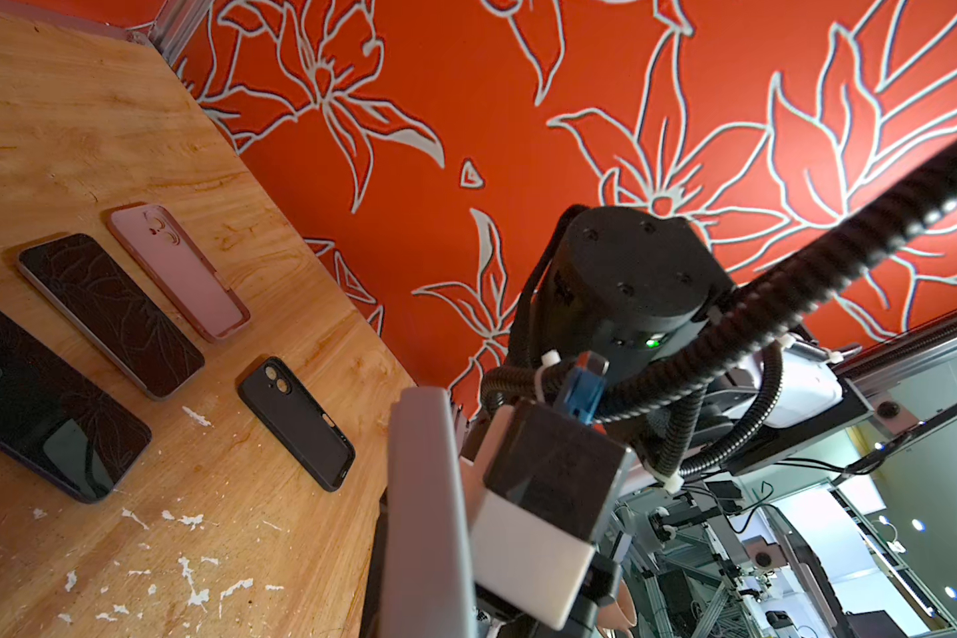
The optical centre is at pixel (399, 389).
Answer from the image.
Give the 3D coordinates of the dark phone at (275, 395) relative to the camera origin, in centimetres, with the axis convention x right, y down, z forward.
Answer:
(-15.1, 1.7, 49.4)
